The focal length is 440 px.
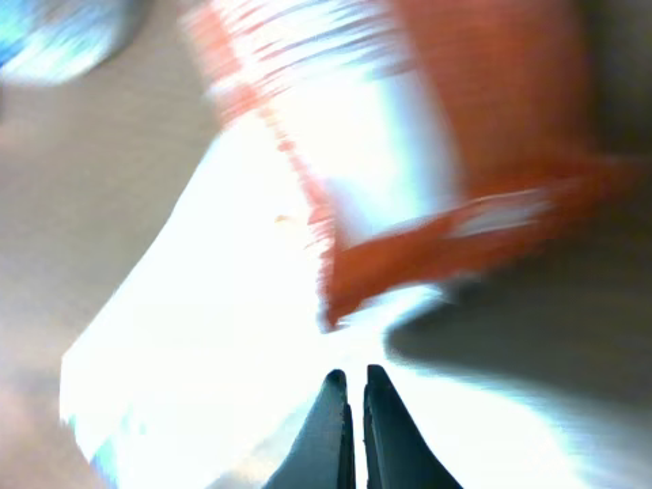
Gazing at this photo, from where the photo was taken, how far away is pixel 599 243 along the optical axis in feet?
0.255

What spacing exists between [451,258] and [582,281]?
0.97 inches

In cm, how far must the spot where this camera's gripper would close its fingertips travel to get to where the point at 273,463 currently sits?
5.9

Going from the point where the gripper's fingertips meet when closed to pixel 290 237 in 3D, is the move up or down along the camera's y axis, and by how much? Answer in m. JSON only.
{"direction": "up", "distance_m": 0.036}

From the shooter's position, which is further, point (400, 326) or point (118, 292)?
point (118, 292)

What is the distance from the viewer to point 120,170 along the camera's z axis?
0.141m

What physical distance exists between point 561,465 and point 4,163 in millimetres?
209

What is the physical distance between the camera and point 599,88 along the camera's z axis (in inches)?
2.83

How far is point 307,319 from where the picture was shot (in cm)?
11.5

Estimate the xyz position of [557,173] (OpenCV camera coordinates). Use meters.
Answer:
(0.041, -0.012, 0.075)

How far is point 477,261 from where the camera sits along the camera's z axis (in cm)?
8.7

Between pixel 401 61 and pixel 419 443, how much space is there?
63mm

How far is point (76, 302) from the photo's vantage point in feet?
0.568

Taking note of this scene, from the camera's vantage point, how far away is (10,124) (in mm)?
165

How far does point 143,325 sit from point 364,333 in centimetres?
8.6

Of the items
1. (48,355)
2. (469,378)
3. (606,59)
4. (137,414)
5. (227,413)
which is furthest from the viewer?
(48,355)

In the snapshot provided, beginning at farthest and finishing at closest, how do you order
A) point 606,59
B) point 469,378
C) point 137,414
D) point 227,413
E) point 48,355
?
point 48,355, point 137,414, point 227,413, point 469,378, point 606,59

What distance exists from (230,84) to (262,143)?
1.7 centimetres

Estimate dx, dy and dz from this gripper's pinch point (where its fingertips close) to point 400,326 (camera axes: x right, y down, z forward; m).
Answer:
(0.013, -0.015, 0.008)

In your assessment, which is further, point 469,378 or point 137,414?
point 137,414

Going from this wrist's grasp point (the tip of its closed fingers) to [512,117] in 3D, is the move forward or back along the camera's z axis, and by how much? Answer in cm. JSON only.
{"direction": "back", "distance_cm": 2.0}

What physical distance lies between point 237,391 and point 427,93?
104 millimetres

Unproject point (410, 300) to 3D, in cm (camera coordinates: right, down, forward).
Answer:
(1.9, 1.2, 9.6)

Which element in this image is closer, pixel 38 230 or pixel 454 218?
pixel 454 218

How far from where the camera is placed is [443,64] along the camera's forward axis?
7.6 cm

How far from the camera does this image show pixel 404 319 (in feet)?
0.333

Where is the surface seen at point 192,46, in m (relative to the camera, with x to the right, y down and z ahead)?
(-0.034, -0.051, 0.114)
